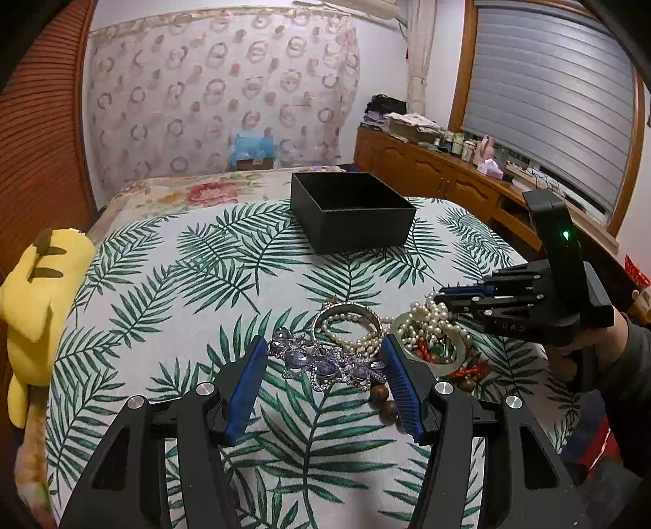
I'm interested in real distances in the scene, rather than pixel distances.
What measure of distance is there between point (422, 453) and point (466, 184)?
1.524 metres

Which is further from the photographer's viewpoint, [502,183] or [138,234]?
[502,183]

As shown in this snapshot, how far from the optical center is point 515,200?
0.988 meters

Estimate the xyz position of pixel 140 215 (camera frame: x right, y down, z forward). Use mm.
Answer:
(-777, -260, 820)

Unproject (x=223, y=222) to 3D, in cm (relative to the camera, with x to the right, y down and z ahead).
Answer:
(-14.0, -7.6, 32.1)

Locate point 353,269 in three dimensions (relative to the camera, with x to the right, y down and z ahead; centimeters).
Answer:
(3.2, -0.9, 27.6)

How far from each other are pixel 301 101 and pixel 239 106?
20.48 inches

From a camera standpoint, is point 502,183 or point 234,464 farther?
point 502,183

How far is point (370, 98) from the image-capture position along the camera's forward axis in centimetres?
189.2

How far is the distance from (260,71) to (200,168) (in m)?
0.954

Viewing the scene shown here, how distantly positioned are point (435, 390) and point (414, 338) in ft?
0.448

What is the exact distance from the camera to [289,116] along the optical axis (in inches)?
70.60

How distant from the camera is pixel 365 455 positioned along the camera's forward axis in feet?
0.432

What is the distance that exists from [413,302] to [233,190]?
43.57 inches

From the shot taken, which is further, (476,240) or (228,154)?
(228,154)

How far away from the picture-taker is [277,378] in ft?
0.557

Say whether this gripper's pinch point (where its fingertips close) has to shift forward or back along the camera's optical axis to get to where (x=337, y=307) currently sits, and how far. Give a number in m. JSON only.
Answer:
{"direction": "forward", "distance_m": 0.087}

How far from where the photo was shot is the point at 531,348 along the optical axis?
20.7 centimetres

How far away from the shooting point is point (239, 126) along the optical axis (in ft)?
5.557

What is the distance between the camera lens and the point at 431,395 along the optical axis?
72mm

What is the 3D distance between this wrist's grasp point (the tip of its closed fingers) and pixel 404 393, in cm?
5.7

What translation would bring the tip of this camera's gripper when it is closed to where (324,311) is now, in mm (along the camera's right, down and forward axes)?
(-1, -6, 79)

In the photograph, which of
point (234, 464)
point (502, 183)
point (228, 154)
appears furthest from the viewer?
point (228, 154)

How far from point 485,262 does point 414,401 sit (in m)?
0.342

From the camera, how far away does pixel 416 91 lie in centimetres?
163.0

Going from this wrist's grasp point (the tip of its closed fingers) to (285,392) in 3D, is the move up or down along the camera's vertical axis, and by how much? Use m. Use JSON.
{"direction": "down", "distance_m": 0.047}

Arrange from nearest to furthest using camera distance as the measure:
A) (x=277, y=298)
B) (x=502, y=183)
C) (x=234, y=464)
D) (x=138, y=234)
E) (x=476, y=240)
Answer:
(x=234, y=464)
(x=277, y=298)
(x=138, y=234)
(x=476, y=240)
(x=502, y=183)
